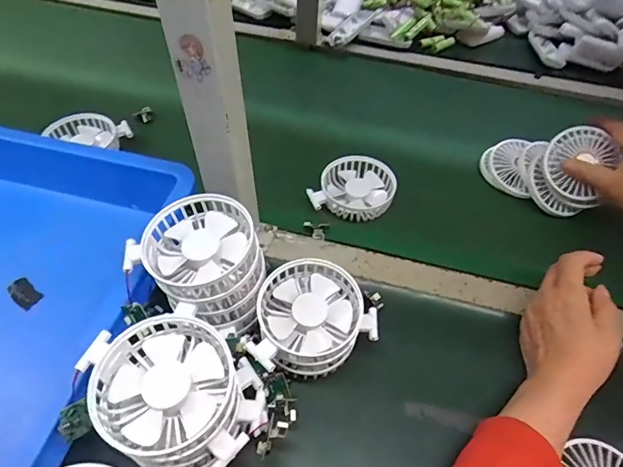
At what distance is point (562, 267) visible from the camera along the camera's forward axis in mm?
405

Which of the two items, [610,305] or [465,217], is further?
[465,217]

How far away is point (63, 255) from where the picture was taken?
0.545m

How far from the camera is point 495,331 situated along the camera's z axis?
0.440 m

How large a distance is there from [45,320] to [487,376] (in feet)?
1.698

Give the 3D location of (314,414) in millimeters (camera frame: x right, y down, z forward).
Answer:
(3, 169, 411)

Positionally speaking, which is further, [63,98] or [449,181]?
[63,98]

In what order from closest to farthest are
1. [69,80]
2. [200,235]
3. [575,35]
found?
[200,235]
[575,35]
[69,80]

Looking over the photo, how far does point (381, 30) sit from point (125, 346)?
2.298ft

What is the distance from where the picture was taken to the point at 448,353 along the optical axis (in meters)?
0.443

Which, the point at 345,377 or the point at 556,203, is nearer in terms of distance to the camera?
the point at 345,377

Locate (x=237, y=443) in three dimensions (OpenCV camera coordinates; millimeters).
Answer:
(-50, 142, 298)

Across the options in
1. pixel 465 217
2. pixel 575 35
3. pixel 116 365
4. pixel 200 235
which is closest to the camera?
pixel 116 365

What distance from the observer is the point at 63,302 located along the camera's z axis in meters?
0.553

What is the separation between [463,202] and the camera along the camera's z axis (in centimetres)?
59.2

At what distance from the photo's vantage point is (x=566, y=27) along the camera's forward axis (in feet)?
2.438

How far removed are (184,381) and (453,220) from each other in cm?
42.4

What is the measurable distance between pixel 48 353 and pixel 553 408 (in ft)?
1.854

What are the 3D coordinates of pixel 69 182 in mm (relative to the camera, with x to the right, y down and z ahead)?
(-276, -58, 509)

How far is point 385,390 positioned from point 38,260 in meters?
0.435

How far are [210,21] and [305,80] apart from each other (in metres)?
0.428

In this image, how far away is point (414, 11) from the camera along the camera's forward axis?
795 millimetres

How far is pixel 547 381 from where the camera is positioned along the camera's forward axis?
0.393 metres
